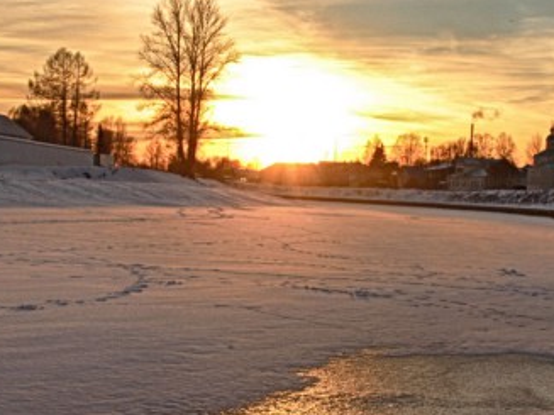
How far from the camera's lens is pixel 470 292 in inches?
430

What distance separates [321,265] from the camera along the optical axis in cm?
1390

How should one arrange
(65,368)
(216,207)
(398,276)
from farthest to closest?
1. (216,207)
2. (398,276)
3. (65,368)

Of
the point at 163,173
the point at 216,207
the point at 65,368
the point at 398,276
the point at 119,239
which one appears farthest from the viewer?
the point at 163,173

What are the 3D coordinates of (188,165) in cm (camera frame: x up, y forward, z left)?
(261, 4995, 547)

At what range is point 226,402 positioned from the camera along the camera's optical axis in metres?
5.51

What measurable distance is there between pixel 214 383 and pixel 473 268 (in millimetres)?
9069

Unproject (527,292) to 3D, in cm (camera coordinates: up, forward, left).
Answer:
(-124, 1102, -368)

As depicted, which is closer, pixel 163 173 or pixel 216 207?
pixel 216 207

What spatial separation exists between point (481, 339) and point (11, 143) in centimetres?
3963

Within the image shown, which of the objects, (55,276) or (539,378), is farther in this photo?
(55,276)

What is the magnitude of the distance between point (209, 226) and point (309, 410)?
18.0 metres

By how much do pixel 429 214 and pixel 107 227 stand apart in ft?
75.4

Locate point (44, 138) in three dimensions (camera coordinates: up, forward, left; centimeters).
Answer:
(595, 7085, 2014)

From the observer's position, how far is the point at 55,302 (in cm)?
903

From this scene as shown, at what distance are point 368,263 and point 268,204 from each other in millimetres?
27078

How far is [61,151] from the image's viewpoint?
4848 cm

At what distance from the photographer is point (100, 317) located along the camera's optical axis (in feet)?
27.0

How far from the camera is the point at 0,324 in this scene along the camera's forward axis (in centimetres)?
768

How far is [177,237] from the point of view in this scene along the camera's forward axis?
18897mm

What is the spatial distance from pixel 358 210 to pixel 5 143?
19.2 m

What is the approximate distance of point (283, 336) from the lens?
769 centimetres
